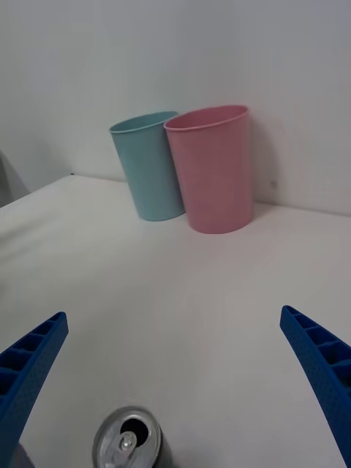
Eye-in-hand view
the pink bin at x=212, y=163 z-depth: 522 mm
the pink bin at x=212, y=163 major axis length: 270 mm
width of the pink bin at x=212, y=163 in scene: 145 mm
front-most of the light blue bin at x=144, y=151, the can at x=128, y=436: The can
